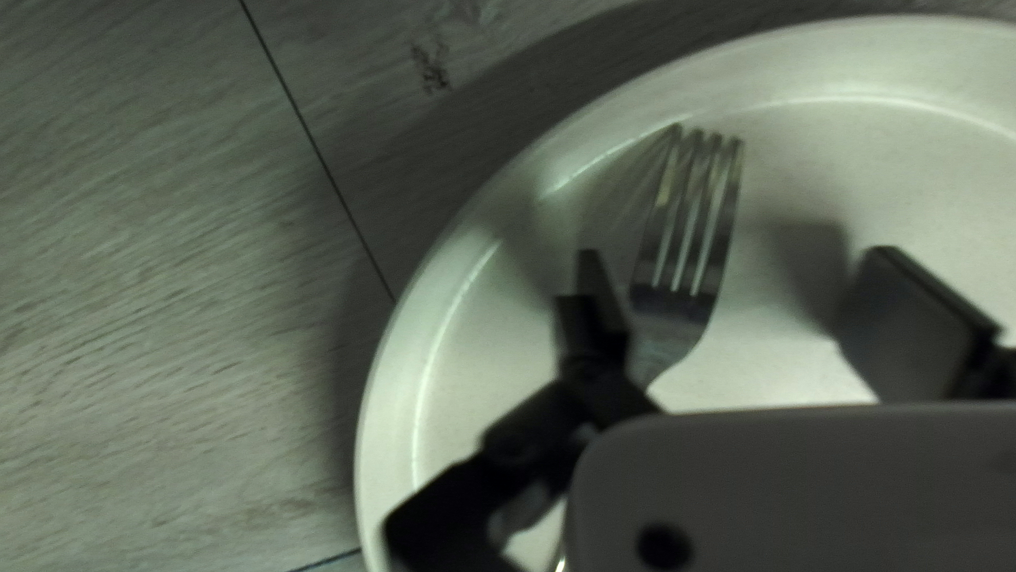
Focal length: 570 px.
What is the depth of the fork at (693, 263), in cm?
14.9
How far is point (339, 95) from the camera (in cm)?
15.8
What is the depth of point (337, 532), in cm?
19.5
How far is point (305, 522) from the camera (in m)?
0.195
